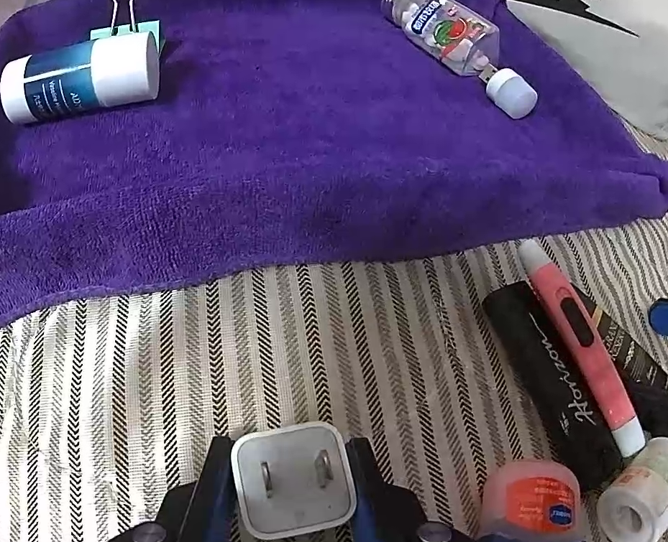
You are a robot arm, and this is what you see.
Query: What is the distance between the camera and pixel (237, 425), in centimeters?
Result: About 12.1 centimeters.
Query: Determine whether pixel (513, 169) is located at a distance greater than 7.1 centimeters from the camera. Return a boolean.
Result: True
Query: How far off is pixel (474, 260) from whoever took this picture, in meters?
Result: About 0.169 meters.
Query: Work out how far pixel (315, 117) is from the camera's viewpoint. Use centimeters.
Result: About 19.6 centimeters.
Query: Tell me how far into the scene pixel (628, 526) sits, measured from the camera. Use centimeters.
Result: About 10.6 centimeters.
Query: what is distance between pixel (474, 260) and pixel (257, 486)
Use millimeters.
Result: About 120 millimeters.
